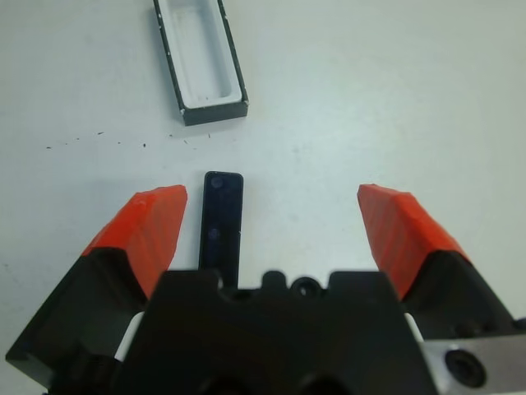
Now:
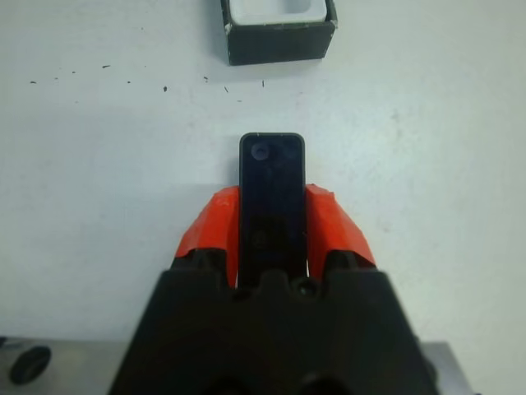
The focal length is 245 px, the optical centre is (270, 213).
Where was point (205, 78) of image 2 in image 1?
[170, 135]
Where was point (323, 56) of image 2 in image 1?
[245, 115]
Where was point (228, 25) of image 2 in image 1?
[182, 110]
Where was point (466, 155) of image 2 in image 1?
[340, 170]
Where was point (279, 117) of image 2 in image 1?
[221, 156]
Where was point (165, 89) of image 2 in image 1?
[144, 145]
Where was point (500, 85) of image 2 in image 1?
[360, 122]
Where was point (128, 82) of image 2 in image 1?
[118, 143]
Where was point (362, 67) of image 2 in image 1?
[271, 119]
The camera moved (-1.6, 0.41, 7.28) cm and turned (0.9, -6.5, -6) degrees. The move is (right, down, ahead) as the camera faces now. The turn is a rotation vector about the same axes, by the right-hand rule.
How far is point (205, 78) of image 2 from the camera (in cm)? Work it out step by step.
Same point in image 1: (170, 135)
Lens distortion: small
With the camera's turn undone = (170, 135) rotated by (-0.9, 6.5, 6) degrees = (209, 134)
Shift in y = 134 - 78 = 56 px
Pixels from centre = 134 - 213 = -79 px
Depth = (focal length * move down - pixels from centre * move ahead) / shift = (245 * 0.41 - (-79) * 7.28) / 56 = (100.45 - (-575.12)) / 56 = 675.57 / 56 = 12.1 cm
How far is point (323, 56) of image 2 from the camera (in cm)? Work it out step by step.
Same point in image 1: (245, 115)
Lens distortion: small
With the camera's turn undone = (245, 115) rotated by (-0.9, 6.5, 6) degrees = (283, 119)
Shift in y = 119 - 56 = 63 px
Pixels from centre = 119 - 213 = -94 px
Depth = (focal length * move down - pixels from centre * move ahead) / shift = (245 * 0.41 - (-94) * 7.28) / 63 = (100.45 - (-684.32)) / 63 = 784.77 / 63 = 12.5 cm
